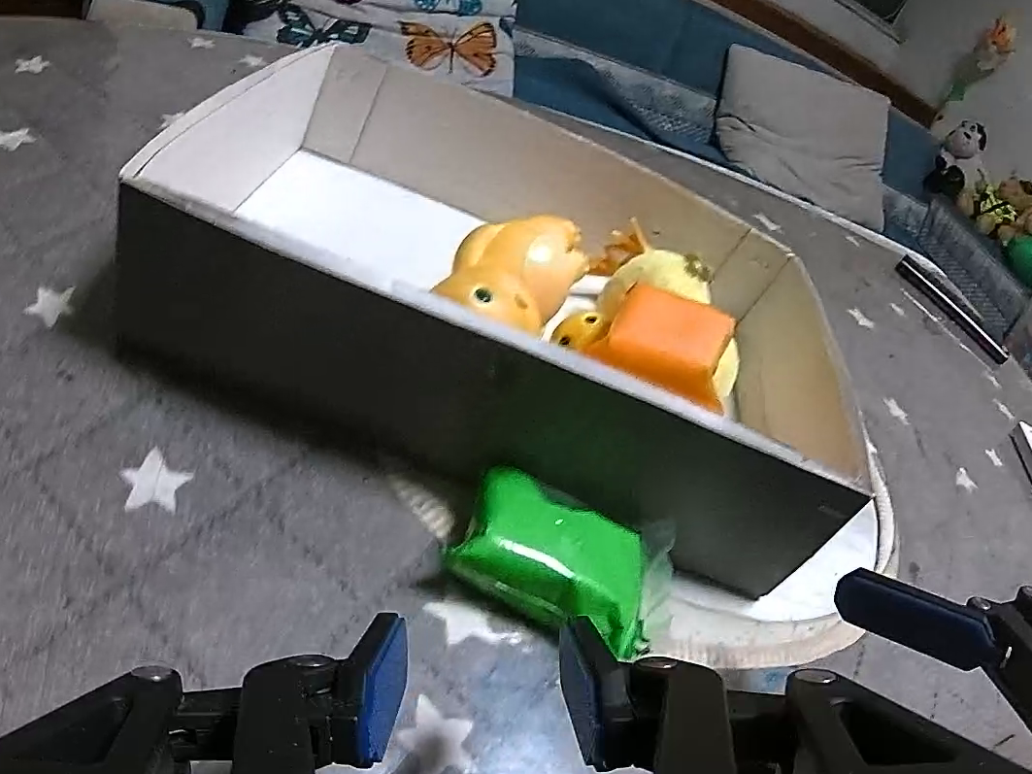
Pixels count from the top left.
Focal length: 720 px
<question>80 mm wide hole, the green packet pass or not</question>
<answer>yes</answer>
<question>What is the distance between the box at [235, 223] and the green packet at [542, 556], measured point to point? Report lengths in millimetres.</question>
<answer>136</answer>
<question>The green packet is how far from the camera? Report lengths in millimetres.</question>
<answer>217</answer>
